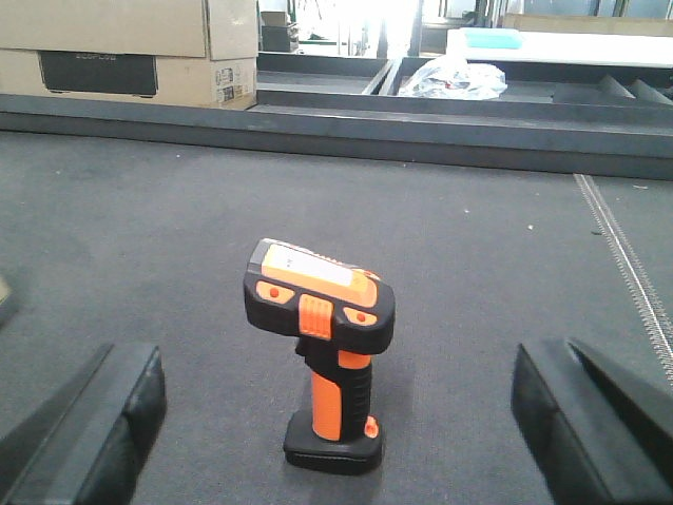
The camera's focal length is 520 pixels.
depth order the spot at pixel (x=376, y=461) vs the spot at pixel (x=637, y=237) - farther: The spot at pixel (x=637, y=237)
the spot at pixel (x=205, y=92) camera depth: 39.9 inches
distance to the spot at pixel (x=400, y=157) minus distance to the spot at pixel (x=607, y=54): -40.9 inches
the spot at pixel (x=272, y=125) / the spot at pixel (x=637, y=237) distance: 25.1 inches
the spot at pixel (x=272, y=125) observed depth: 39.0 inches
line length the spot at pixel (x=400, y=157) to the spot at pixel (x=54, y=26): 27.9 inches
